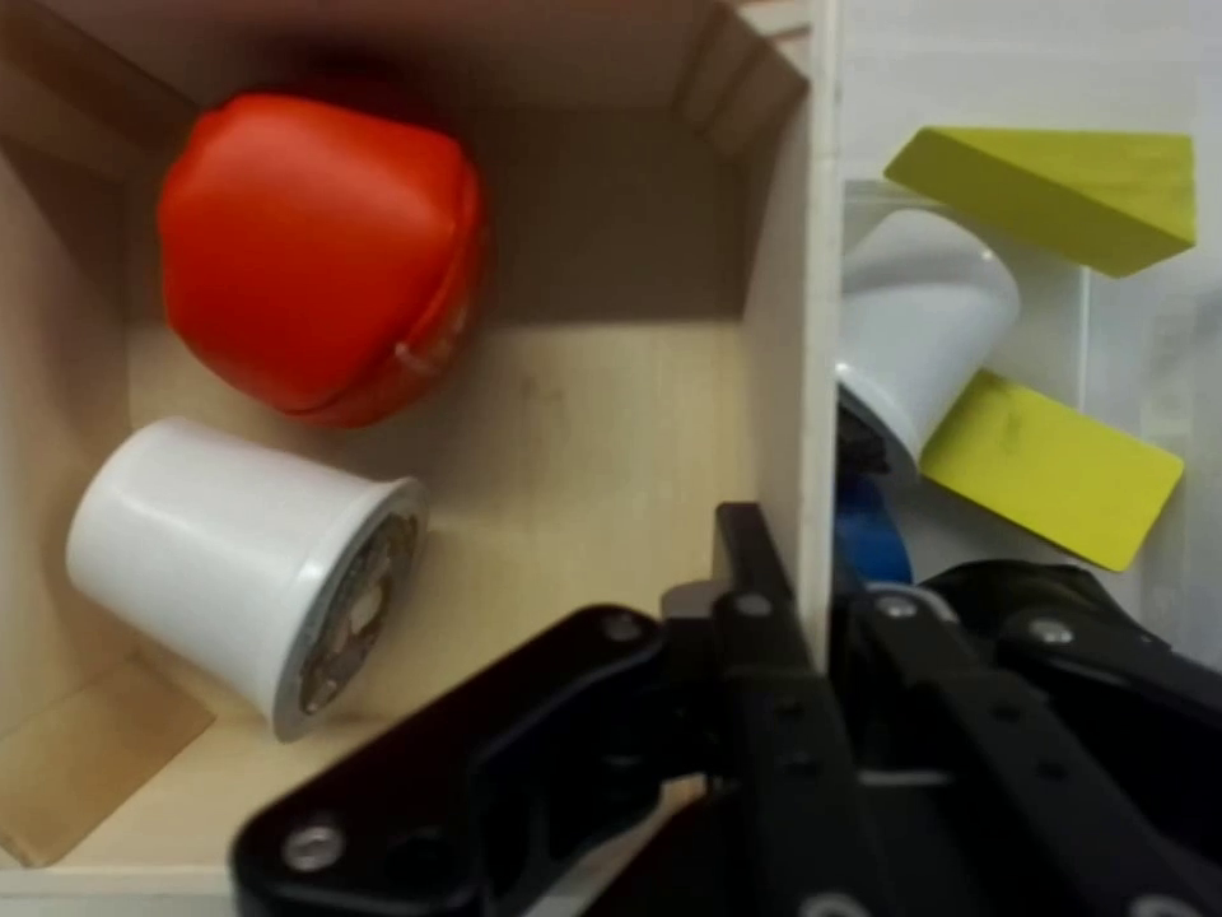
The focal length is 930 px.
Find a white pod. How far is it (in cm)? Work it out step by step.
Location: (203, 553)
Edges: (170, 650), (311, 461)
Size in the image = sqrt((311 - 170)^2 + (650 - 461)^2) = 236 px
Physical size: about 3.8 cm
Depth = focal length * physical size / size in the image = 930 * 3.8 / 236 = 15.0 cm
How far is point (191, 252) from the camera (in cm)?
14.5
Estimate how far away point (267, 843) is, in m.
0.084
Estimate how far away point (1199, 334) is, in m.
0.238
